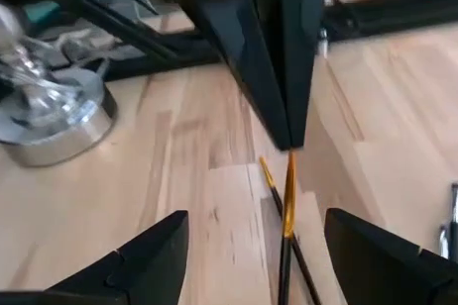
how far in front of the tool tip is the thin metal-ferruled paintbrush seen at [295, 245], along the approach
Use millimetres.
99
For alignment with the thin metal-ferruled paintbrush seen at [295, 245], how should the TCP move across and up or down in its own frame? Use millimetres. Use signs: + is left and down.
[-34, 79]
